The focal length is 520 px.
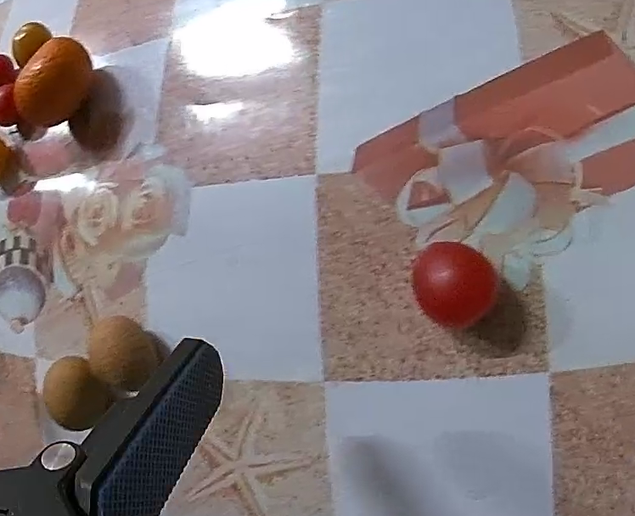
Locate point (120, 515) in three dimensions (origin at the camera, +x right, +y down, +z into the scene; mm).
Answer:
(-35, 43, 77)

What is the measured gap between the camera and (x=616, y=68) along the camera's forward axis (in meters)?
0.134

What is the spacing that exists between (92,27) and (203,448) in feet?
0.600

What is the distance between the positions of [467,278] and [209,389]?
68 millimetres

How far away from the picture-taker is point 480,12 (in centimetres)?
15.0

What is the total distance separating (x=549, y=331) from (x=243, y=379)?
0.095 metres

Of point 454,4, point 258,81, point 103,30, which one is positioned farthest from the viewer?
point 103,30

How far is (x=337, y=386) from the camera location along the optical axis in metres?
0.154

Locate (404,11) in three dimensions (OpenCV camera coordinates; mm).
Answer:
(27, -82, 159)

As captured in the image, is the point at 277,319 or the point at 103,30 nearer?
the point at 277,319

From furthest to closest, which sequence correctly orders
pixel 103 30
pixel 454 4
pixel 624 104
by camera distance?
pixel 103 30, pixel 454 4, pixel 624 104

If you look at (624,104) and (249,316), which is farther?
(249,316)

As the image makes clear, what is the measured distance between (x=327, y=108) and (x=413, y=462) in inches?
4.45

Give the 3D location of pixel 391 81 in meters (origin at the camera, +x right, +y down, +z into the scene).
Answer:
(0.022, -0.056, 0.158)

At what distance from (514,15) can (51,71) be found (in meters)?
0.171

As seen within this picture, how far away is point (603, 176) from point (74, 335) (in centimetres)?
19.7

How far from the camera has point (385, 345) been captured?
15.1 cm

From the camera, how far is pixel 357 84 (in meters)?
0.162

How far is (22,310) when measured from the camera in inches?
8.07

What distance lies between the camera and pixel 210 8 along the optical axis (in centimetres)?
18.7

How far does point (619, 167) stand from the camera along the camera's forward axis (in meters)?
0.131

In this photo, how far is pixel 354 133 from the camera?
0.525ft

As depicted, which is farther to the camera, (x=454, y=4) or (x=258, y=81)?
(x=258, y=81)
